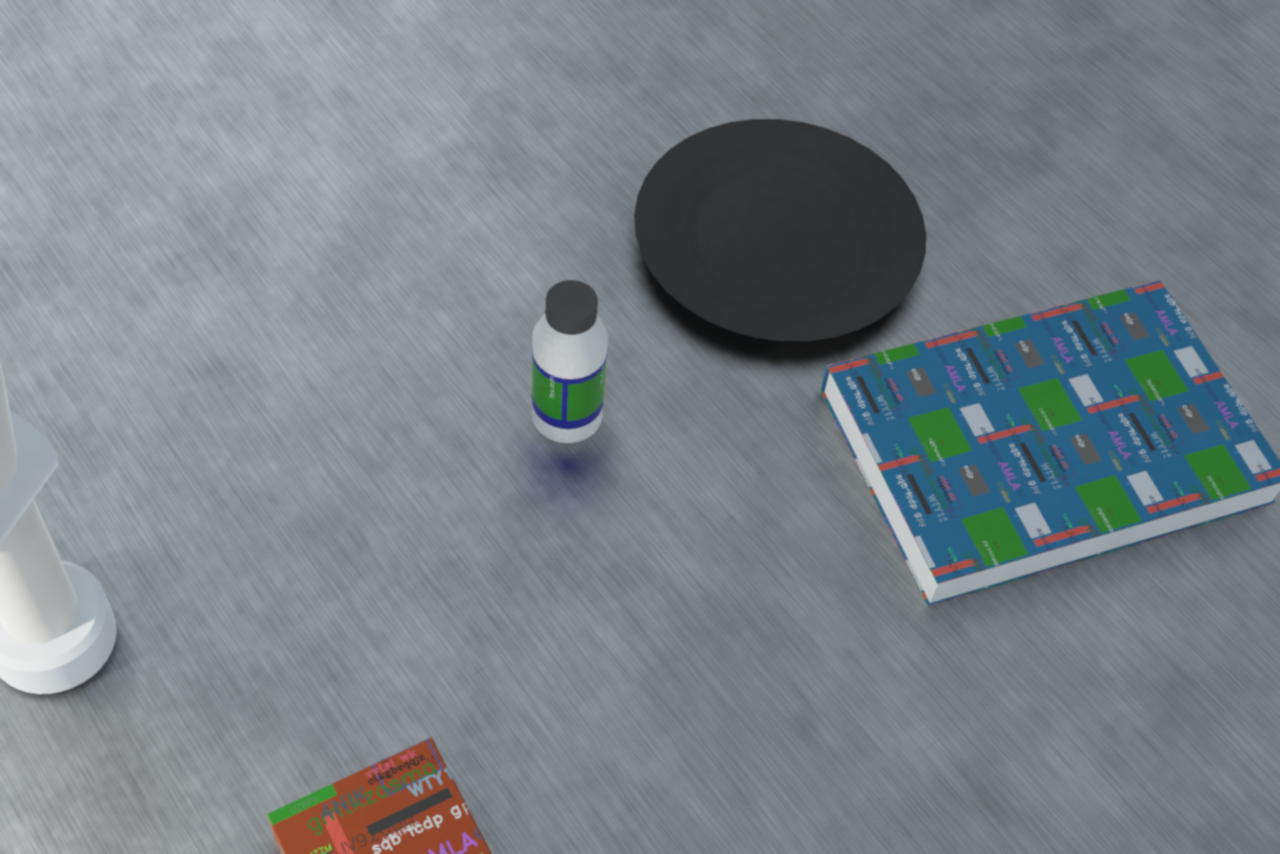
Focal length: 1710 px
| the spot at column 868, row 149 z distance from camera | 119.2 centimeters. |
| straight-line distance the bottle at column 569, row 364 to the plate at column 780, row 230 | 23.8 centimeters. |
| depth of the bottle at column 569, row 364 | 99.0 centimeters. |
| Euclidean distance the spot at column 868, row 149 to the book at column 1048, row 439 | 26.6 centimeters. |
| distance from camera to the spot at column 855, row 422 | 104.4 centimeters. |
